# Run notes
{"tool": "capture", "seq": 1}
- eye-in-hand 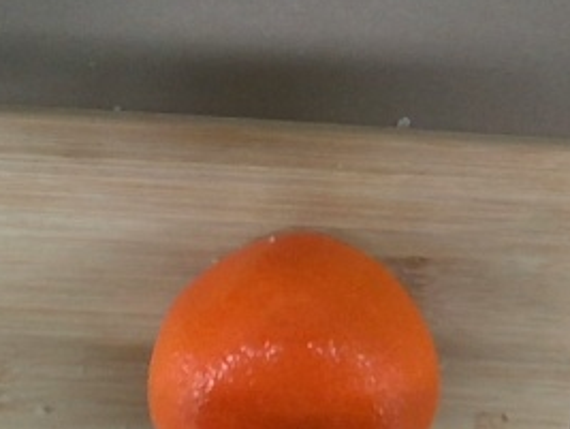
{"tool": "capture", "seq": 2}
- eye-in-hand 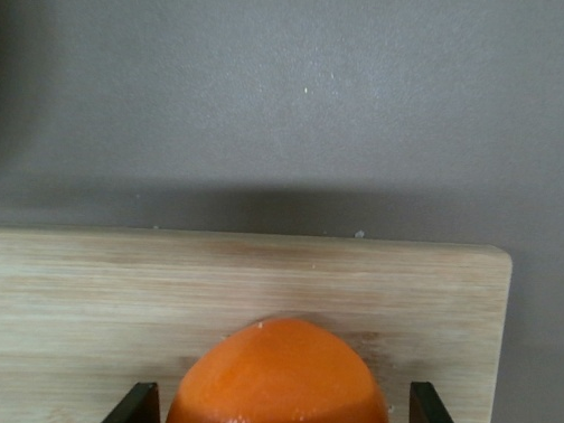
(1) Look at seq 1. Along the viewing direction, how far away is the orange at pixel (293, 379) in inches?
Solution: 7.5 inches.
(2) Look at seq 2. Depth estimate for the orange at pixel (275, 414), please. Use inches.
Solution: Roughly 4.8 inches from the viewpoint.
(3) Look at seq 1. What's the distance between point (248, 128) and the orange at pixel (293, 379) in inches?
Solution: Approximately 2.9 inches.
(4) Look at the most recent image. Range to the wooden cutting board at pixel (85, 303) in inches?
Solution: 6.7 inches, roughly.
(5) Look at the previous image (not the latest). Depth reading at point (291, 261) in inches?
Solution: Around 8.0 inches.
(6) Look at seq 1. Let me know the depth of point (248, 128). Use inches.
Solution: That's 9.0 inches.
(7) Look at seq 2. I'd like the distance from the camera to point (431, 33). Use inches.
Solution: It's roughly 6.5 inches from the lens.
